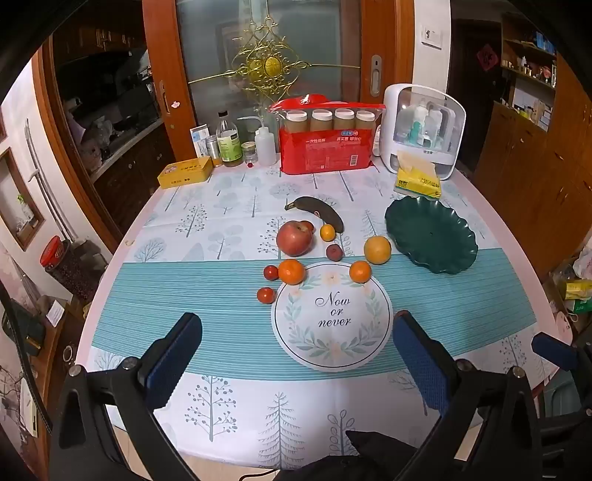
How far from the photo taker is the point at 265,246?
0.464 meters

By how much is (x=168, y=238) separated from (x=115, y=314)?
0.229 meters

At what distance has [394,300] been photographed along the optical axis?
36.4 centimetres

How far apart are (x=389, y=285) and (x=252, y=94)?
724mm

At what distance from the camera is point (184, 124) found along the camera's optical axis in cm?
67.0

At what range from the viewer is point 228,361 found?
0.308m

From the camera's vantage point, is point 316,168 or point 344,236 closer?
point 344,236

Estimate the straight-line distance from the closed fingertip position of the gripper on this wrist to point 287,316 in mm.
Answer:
239

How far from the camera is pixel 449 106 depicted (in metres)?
0.472

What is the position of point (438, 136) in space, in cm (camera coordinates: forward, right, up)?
(53.7, 44.6, 35.4)

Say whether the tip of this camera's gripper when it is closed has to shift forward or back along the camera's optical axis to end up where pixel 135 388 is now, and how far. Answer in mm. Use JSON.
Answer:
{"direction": "back", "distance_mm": 78}

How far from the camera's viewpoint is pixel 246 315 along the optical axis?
14.25 inches

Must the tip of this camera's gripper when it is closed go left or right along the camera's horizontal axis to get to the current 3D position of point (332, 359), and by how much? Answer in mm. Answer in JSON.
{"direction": "right", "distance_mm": 55}

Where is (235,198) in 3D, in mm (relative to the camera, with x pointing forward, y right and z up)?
(589, -161, 142)

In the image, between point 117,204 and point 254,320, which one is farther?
point 117,204

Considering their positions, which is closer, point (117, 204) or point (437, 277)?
point (437, 277)

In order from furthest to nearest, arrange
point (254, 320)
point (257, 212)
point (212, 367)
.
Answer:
point (257, 212) → point (254, 320) → point (212, 367)

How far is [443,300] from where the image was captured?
0.351 meters

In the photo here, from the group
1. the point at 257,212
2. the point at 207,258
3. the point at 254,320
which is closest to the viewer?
the point at 254,320

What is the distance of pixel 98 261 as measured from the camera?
1.108 meters

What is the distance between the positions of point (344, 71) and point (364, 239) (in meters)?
0.605

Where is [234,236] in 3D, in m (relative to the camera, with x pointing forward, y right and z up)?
(0.489, -0.132, 0.032)

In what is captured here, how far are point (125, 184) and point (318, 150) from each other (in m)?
1.426

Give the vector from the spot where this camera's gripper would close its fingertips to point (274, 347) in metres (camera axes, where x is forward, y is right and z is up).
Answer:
(0.194, -0.030, -0.111)

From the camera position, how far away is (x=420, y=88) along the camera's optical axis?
477mm

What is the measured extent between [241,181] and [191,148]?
0.318 m

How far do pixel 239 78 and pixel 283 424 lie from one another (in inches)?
35.63
